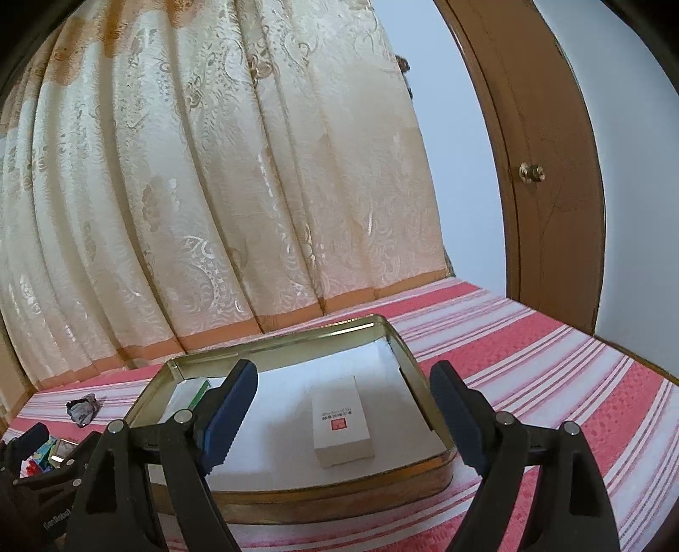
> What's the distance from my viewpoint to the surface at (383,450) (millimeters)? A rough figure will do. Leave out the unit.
173
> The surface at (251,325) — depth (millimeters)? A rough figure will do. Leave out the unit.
427
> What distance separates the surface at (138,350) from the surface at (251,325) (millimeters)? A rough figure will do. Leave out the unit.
249
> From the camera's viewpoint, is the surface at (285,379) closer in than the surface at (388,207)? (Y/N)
Y
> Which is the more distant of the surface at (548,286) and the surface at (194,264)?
surface at (548,286)
